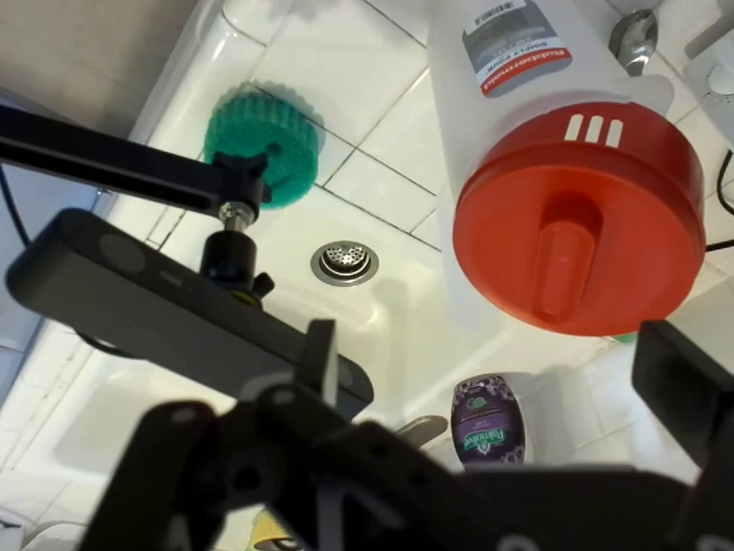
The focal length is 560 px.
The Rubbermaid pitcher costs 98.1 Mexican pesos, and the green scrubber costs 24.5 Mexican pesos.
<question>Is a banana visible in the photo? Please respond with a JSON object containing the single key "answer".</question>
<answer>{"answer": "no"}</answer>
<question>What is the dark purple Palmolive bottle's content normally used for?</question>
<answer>Washing dishes.</answer>
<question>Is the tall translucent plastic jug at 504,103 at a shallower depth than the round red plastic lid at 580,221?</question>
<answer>Nope</answer>
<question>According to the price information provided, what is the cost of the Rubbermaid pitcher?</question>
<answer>The Rubbermaid pitcher costs 98.1 Mexican pesos.</answer>
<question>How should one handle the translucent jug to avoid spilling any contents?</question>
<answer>Keep it upright and steady.</answer>
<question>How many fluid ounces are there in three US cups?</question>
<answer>There are 24 US fluid ounces in three US cups.</answer>
